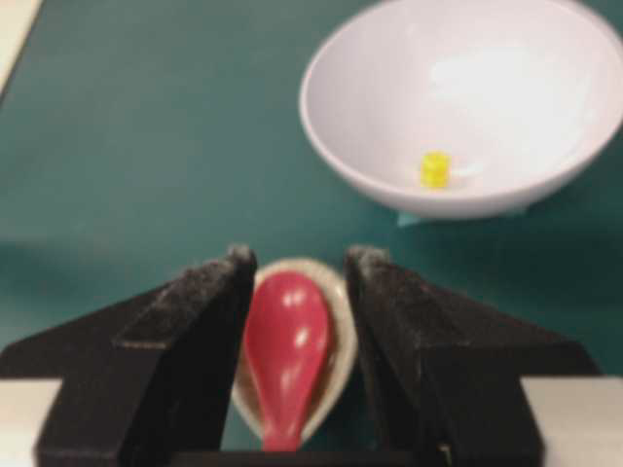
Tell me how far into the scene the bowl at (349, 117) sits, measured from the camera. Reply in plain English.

The camera is 34.8 centimetres from the bowl at (349, 117).

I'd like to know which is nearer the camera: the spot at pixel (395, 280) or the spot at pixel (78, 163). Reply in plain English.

Going with the spot at pixel (395, 280).

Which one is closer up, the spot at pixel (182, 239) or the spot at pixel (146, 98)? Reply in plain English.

Going with the spot at pixel (182, 239).

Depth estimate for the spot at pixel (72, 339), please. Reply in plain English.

Looks like 9.4 centimetres.

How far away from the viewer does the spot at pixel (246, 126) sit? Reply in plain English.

The camera is 43.3 centimetres from the spot at pixel (246, 126).

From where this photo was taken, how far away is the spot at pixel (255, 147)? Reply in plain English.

Somewhere near 41.8 centimetres.

